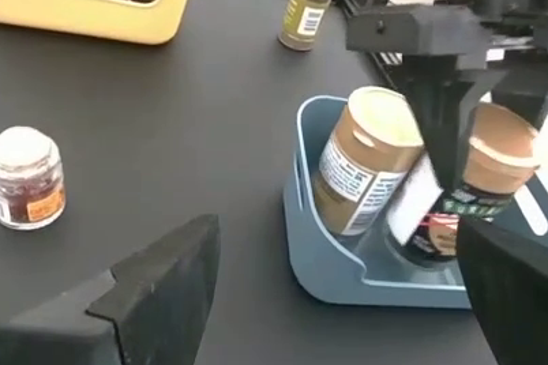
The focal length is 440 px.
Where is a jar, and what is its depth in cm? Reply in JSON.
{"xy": [22, 162], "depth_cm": 24.4}
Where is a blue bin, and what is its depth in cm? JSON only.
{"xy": [355, 274], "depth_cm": 26.3}
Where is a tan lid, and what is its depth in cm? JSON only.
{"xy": [382, 115], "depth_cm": 28.5}
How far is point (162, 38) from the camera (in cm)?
43.9
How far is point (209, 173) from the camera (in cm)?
35.7
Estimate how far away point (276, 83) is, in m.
0.469
